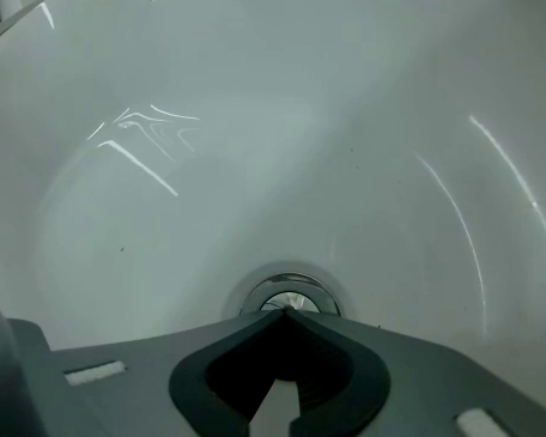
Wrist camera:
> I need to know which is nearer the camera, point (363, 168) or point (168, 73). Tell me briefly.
Should be point (363, 168).
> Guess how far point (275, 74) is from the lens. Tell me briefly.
Point (275, 74) sits about 6.7 inches away.
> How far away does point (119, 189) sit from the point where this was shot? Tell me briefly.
That's 7.8 inches.
